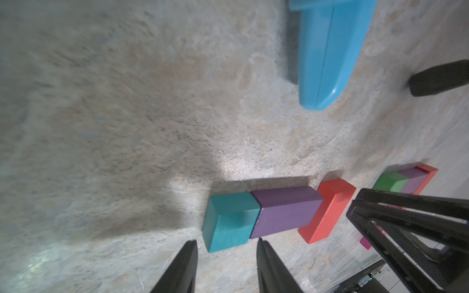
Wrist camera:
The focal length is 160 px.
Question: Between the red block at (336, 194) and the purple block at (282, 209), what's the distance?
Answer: 0.055m.

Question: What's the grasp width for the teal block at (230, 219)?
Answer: 0.033m.

